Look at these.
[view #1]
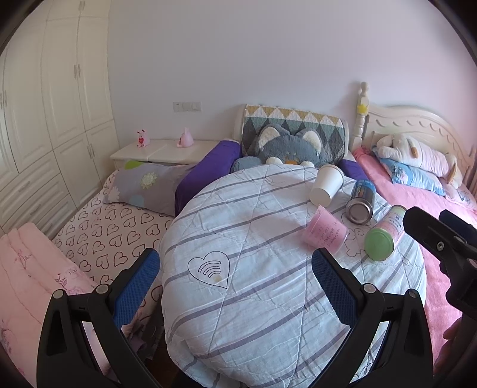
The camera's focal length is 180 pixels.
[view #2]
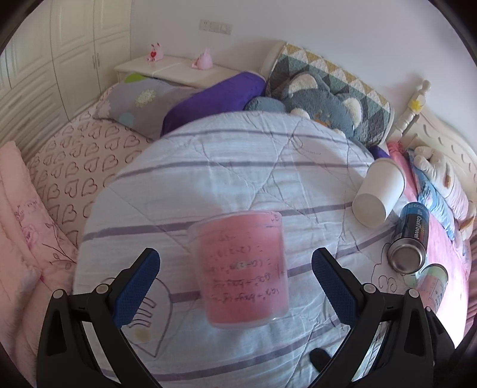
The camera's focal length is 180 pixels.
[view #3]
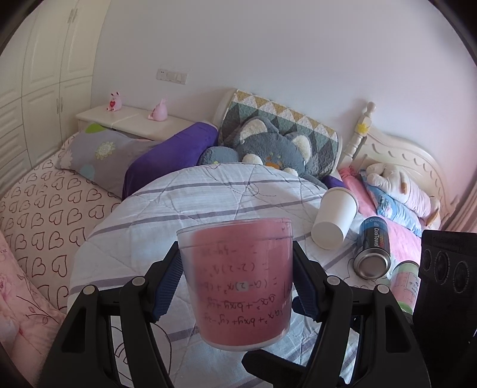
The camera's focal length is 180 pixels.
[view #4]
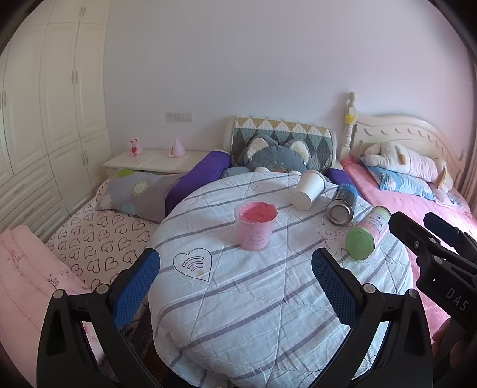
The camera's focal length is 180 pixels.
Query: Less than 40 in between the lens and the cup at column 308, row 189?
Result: Yes
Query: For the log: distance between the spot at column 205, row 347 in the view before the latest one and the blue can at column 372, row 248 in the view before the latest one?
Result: About 9.8 in
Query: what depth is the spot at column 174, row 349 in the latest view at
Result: About 7.1 in
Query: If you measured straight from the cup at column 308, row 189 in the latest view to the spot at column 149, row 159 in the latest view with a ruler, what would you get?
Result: About 52.0 in
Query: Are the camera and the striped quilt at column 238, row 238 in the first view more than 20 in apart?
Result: No
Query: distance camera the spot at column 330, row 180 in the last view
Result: About 36.1 in
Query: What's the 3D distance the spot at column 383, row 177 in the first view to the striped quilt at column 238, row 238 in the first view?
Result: About 39.5 in
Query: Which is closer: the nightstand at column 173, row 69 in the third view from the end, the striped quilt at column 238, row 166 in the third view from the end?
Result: The striped quilt
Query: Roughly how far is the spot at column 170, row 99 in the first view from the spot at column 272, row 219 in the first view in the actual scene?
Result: About 56.1 in
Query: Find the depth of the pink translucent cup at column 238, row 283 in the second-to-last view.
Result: About 2.9 in
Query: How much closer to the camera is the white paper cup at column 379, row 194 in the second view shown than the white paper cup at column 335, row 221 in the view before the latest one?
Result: 2.3 in
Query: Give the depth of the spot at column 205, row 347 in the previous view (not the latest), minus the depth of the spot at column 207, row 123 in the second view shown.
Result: -5.3 in
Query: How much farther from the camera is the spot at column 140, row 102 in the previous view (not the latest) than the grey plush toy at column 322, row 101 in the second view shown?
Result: 20.4 in
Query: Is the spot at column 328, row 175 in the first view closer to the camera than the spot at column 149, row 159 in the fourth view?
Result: Yes
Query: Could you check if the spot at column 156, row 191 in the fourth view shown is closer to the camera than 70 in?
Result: Yes
